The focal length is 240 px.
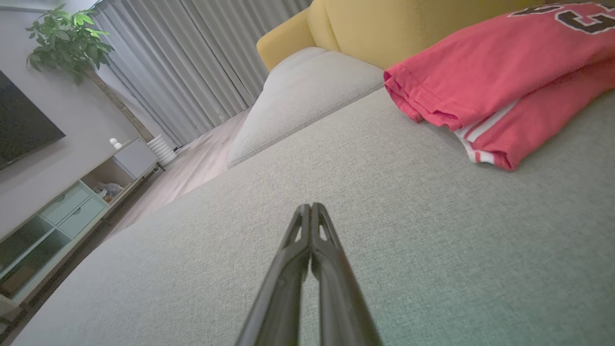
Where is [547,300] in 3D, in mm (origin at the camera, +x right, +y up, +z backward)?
(124, -56, -116)

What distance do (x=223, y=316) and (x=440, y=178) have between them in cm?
21.6

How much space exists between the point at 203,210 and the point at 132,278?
12.6 centimetres

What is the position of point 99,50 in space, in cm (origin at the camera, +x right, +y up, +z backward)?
(-229.0, 156.1, -248.7)

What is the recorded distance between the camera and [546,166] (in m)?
0.163

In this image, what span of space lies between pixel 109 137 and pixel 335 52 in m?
2.938

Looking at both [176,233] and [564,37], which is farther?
[176,233]

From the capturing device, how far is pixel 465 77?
0.225m

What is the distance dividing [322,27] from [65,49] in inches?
108.21

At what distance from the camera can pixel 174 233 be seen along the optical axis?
1.143 ft

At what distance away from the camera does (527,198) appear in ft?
0.506

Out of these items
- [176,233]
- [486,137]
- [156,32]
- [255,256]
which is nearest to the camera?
[486,137]

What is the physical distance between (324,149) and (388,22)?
20.22 inches

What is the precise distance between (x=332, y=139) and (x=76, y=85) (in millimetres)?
3736

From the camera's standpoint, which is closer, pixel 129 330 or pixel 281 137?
pixel 129 330

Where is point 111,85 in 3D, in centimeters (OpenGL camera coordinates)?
(-267.8, 145.8, -313.2)

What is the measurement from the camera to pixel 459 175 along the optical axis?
19.0cm

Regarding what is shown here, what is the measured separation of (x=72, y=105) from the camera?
2.483 m

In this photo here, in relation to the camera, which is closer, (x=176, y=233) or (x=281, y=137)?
(x=176, y=233)

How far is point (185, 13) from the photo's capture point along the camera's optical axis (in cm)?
296.5

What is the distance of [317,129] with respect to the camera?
1.318ft

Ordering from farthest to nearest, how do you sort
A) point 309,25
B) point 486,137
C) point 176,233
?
point 309,25 > point 176,233 > point 486,137

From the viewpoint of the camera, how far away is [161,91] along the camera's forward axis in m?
3.427
